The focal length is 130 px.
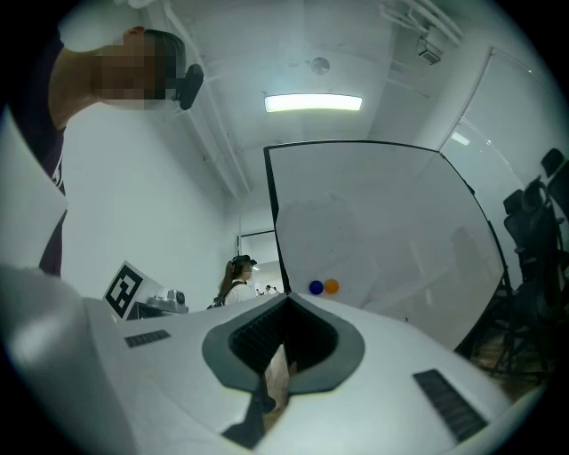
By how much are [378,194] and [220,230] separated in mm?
2799

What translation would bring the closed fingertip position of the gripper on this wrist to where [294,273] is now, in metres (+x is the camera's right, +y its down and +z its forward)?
(0.024, 0.049, 0.180)

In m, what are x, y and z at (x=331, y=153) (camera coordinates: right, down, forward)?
(0.175, -0.294, 0.481)

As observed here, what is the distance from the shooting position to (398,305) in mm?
236

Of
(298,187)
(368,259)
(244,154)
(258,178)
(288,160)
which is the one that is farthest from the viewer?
(258,178)

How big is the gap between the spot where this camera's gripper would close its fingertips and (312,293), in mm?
192

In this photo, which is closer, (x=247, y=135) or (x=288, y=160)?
(x=288, y=160)

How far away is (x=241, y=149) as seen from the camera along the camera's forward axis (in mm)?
2262

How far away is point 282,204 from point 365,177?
0.317 meters

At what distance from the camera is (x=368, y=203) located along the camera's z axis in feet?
1.201

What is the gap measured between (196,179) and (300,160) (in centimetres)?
226.8

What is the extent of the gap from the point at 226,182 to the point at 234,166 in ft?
1.211

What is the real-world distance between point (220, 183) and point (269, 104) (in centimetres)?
212.2

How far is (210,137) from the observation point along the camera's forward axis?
5.556ft

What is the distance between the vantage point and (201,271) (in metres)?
1.769

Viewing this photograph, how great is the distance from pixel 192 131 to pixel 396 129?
12.049 feet

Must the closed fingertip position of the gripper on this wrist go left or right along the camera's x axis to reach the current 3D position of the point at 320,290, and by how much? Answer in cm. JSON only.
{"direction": "right", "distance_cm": 7.8}

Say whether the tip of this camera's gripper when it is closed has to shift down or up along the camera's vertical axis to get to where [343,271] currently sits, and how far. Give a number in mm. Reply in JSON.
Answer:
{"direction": "down", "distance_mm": 48}

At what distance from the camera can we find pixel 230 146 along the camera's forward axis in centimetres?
198.3

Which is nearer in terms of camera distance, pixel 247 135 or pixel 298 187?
pixel 298 187

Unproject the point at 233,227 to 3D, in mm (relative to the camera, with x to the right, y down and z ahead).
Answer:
(-1169, 0, 2812)

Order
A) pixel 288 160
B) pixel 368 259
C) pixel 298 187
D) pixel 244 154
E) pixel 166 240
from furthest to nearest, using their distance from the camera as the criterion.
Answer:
pixel 244 154
pixel 166 240
pixel 288 160
pixel 298 187
pixel 368 259

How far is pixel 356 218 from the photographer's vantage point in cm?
34.3

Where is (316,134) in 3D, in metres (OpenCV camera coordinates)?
(0.572, -1.769, 2.240)

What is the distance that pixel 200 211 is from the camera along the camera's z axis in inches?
79.51

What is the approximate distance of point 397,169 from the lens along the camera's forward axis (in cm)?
44.4

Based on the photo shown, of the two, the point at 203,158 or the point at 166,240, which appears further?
the point at 203,158
